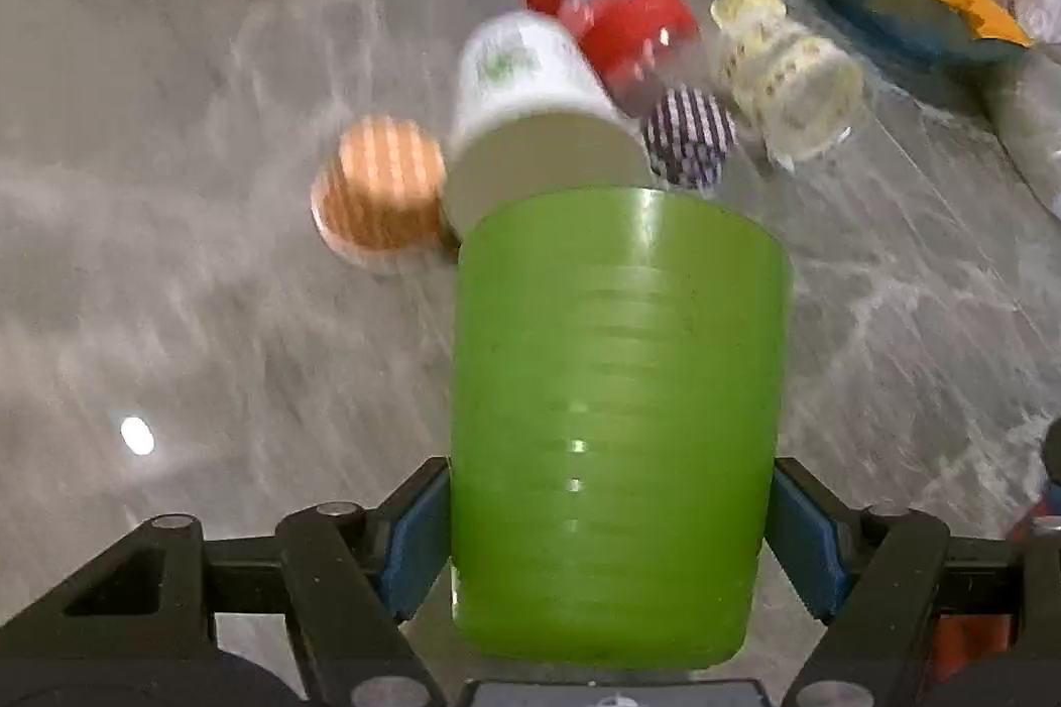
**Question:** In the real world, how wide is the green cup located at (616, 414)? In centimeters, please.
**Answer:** 6.0cm

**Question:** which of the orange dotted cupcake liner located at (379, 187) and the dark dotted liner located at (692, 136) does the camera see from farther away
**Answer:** The dark dotted liner

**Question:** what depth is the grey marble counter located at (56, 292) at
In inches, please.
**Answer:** 7.5in

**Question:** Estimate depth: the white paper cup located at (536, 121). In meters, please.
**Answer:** 0.234m

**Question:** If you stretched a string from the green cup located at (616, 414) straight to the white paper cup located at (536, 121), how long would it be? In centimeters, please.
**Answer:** 13.8cm

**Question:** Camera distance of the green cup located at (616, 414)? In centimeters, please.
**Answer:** 12.1cm

